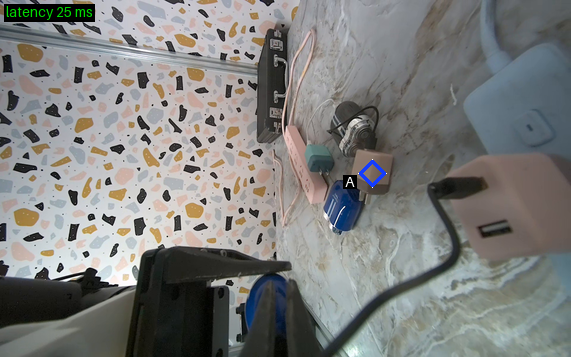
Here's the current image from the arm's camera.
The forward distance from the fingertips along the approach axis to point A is 14 centimeters.
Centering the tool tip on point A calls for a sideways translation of 10 centimeters right.
